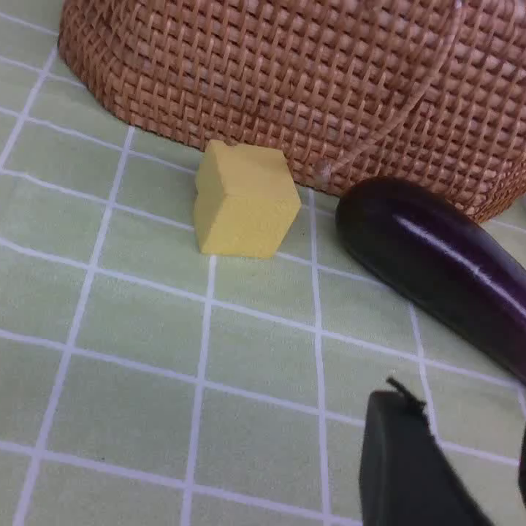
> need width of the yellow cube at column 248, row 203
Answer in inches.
Around 1.8 inches.
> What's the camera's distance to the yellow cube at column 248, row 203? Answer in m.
Around 0.267 metres.
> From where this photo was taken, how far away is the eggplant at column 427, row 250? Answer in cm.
Around 28.5 centimetres.
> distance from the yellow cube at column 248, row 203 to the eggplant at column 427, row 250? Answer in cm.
Around 8.2 centimetres.
